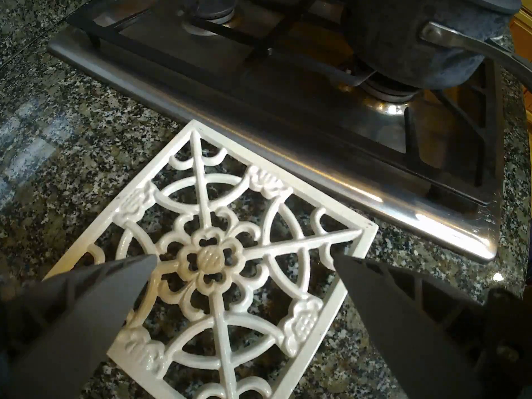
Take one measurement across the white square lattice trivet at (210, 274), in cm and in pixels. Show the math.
True span ≈ 17.0 cm
Endpoints: (137, 382), (283, 169)
Apparent span = √((283 − 137)² + (382 − 169)²) = 258 px
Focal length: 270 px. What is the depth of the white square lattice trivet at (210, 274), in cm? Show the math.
Depth = focal length × true span ÷ apparent span = 270 × 17.0 ÷ 258 = 17.8 cm
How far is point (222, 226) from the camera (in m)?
0.198
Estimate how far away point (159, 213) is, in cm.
20.1
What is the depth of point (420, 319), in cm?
6.3
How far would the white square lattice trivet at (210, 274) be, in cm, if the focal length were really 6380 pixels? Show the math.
Depth = focal length × true span ÷ apparent span = 6380 × 17.0 ÷ 258 = 420.4 cm
